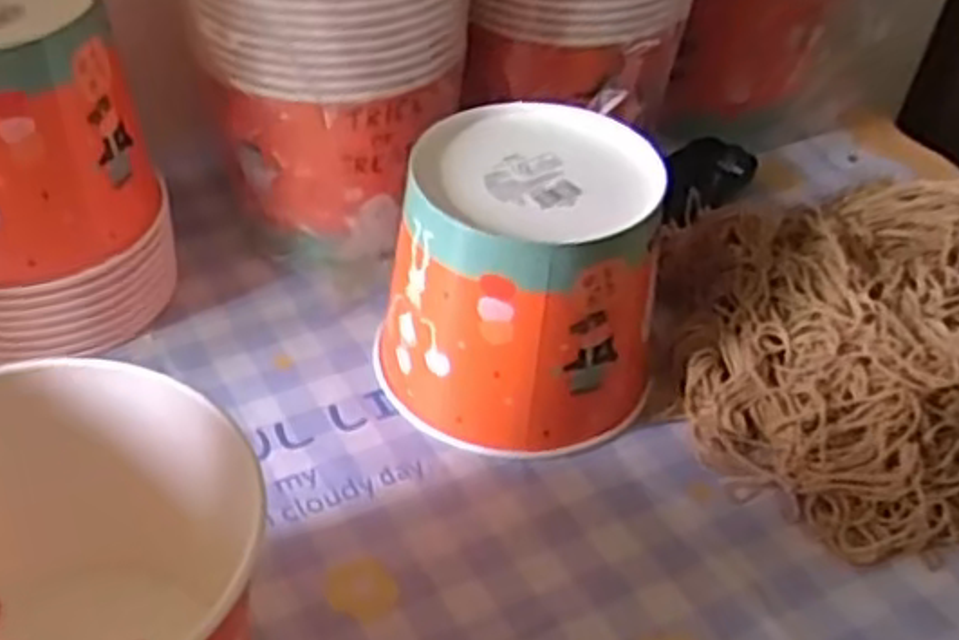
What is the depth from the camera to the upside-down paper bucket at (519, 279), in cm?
57.3
